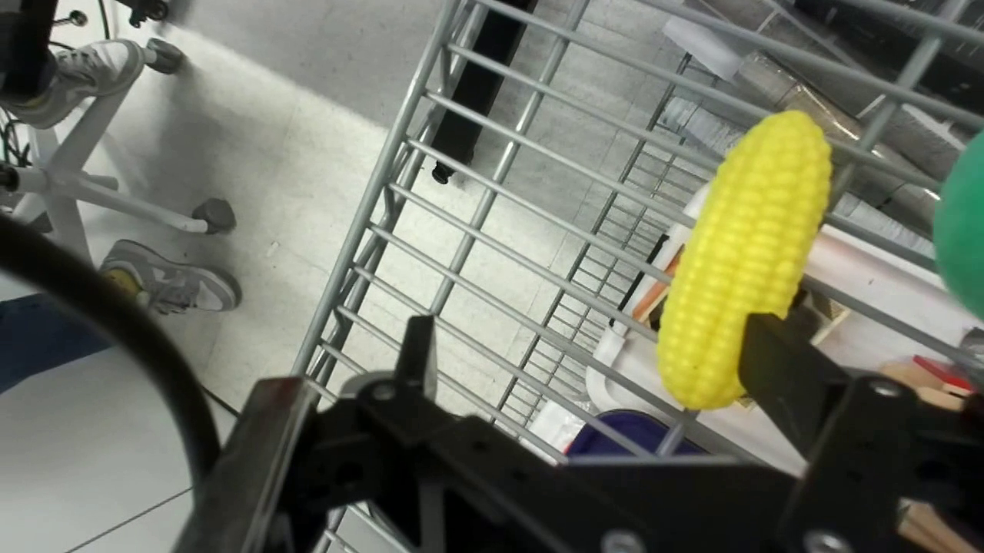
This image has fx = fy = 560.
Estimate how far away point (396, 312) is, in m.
1.100
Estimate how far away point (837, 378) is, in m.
0.125
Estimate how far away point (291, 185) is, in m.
1.144
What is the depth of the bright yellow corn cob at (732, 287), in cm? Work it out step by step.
Real size ≈ 9.2 cm
Opposite edges: (685, 406), (803, 113)
Size in the image = √((803 - 685)² + (406 - 113)²) = 316 px
Distance = focal length · real size / size in the image = 560 · 9.2 / 316 = 16.3 cm
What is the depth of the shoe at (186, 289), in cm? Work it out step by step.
Real size ≈ 27.9 cm
Opposite edges: (103, 262), (235, 306)
Size in the image = √((235 - 103)² + (306 - 262)²) = 139 px
Distance = focal length · real size / size in the image = 560 · 27.9 / 139 = 112.4 cm
